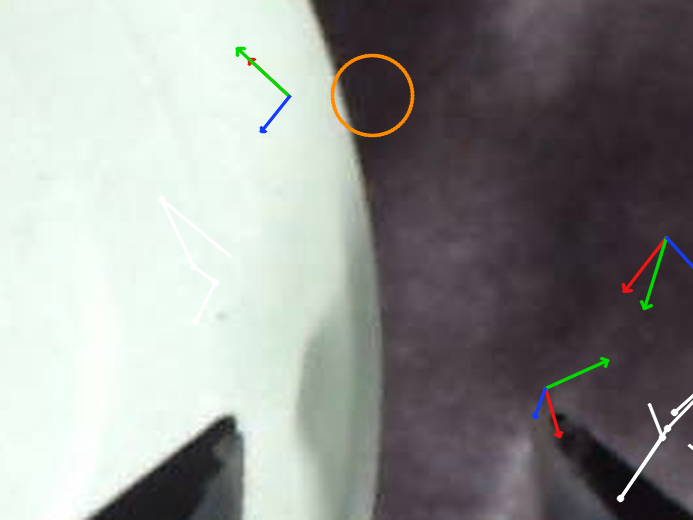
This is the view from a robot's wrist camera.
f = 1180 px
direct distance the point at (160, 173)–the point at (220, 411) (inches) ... 1.2
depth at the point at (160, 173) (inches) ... 6.0
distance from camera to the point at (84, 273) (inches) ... 6.3
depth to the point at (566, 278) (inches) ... 5.6
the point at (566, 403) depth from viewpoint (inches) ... 5.7
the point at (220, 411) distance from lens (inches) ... 6.0
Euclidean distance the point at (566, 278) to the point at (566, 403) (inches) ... 0.6
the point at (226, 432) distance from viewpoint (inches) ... 4.9
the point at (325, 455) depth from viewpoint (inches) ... 5.3
